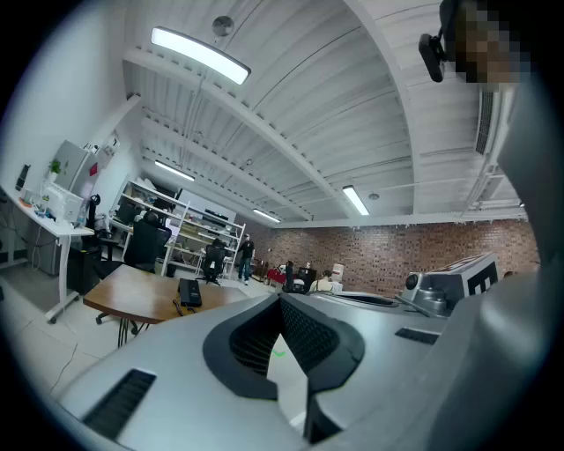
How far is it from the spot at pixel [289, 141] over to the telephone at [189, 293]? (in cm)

235.4

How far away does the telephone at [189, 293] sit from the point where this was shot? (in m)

0.630

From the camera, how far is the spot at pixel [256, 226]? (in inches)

291.7

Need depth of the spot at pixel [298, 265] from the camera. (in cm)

440.9

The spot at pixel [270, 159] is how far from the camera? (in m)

2.581

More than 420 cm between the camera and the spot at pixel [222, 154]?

No

